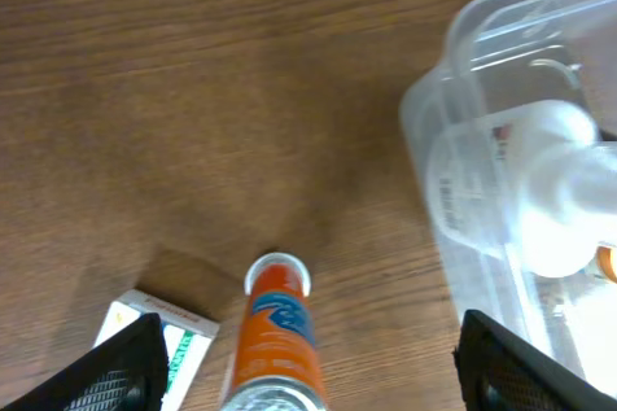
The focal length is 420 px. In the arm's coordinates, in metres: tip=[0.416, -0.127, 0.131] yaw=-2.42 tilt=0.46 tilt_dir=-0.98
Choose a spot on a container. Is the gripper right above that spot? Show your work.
Container: pixel (598, 36)
Where the gripper would land: (297, 247)
Offset right in the image ≈ 0.176 m
Offset up in the image ≈ 0.125 m
Image right, in the arm's axes = (cos(yaw), sin(yaw)) = (cos(-2.42), sin(-2.42)) = (-0.751, -0.661)
Image up, in the arm's axes = (-sin(yaw), cos(yaw)) = (0.661, -0.751)
Move = offset right × image right + offset up × image up = 0.176 × (-0.751, -0.661) + 0.125 × (0.661, -0.751) = (-0.050, -0.210) m
Goal = tip + move = (0.416, -0.127) + (-0.050, -0.210) = (0.366, -0.337) m
Distance to move = √((-0.050)² + (-0.210)²) = 0.216 m
Lined up (within 0.02 m)? 0.216 ≥ 0.02, so no
